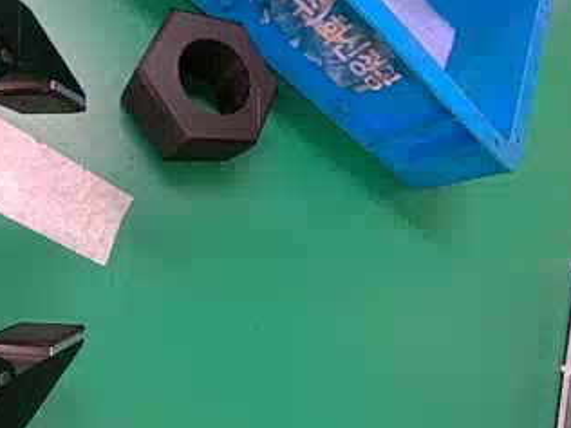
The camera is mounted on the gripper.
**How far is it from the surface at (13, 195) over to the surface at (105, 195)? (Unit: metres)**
0.052 metres

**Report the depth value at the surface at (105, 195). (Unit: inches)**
9.7 inches

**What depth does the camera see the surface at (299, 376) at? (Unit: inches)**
12.3 inches

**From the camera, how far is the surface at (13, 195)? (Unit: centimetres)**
21.9 centimetres

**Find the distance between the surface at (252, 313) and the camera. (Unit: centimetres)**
29.6 centimetres

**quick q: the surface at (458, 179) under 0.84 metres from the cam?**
yep

